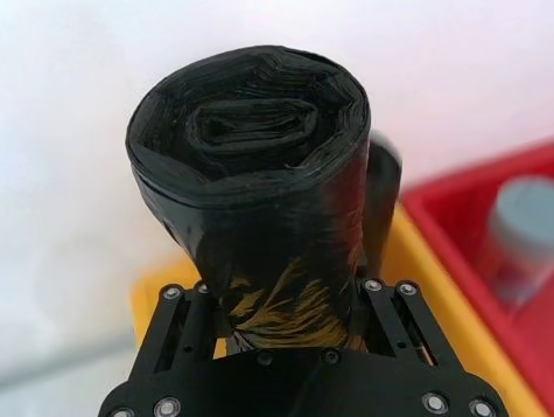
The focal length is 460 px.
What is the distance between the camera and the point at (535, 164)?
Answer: 32.1 centimetres.
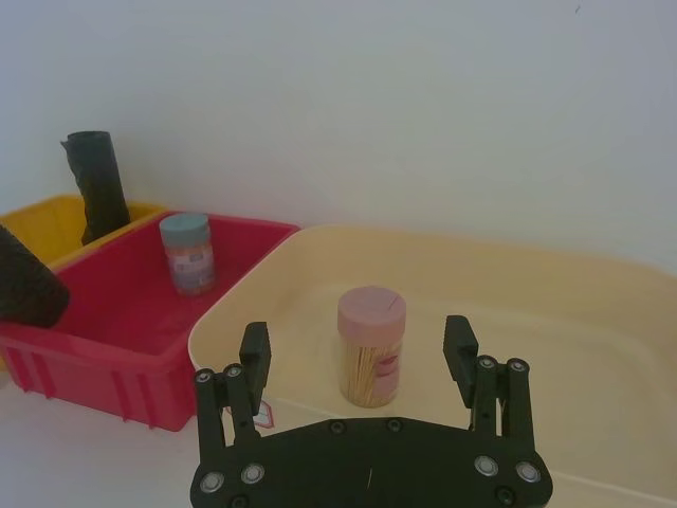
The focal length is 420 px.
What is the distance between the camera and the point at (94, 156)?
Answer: 44.3 centimetres.
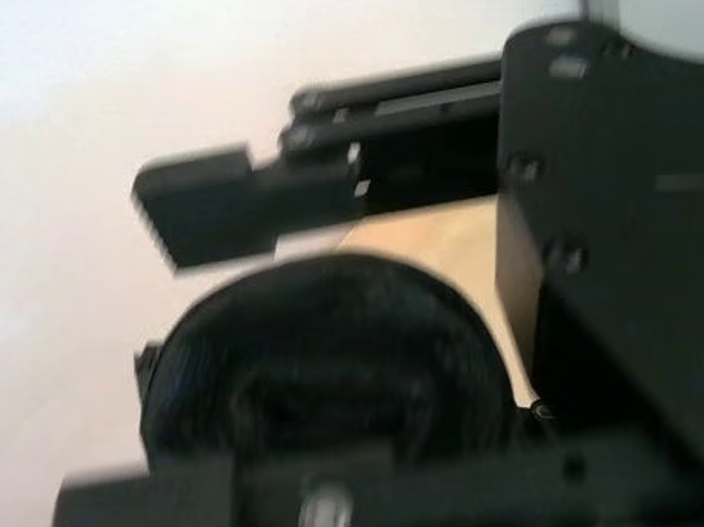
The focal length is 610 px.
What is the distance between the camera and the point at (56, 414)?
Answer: 30.1 centimetres.
